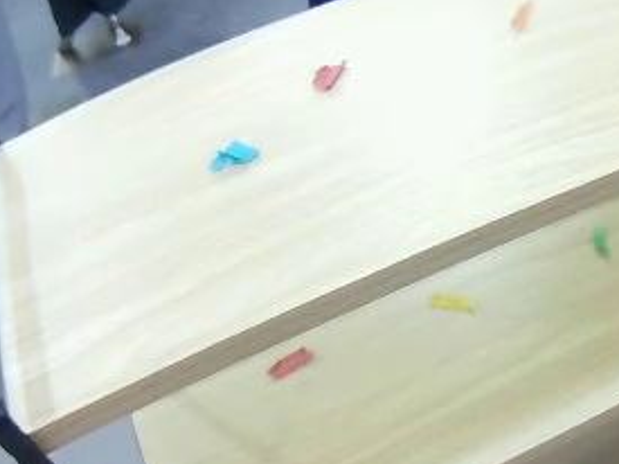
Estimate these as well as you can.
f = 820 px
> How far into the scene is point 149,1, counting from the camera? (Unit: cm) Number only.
344.3
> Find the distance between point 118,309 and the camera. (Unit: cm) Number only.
30.8
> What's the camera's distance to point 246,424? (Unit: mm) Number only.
481
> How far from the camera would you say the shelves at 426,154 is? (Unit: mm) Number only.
330
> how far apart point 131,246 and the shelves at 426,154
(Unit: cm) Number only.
12.5
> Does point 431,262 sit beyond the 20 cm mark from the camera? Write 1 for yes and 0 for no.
1
